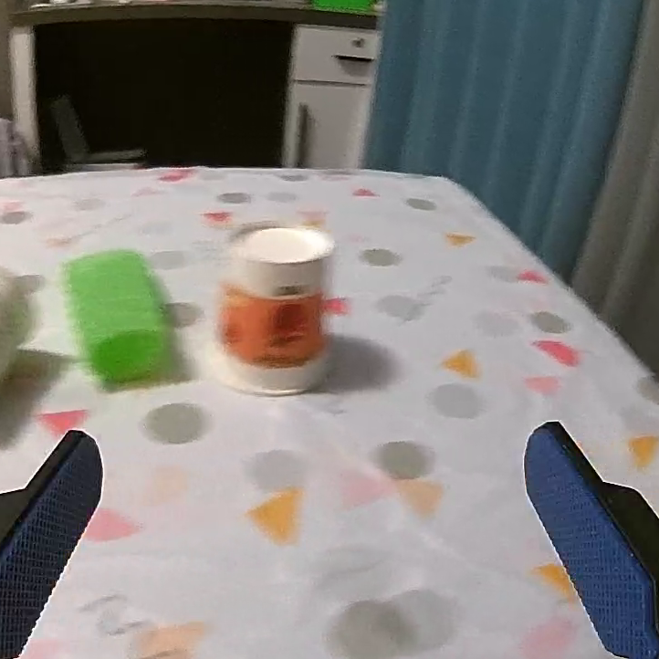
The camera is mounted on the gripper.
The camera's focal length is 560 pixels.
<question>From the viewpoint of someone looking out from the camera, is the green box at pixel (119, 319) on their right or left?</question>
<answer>left</answer>
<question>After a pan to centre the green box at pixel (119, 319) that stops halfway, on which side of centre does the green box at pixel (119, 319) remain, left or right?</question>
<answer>left</answer>
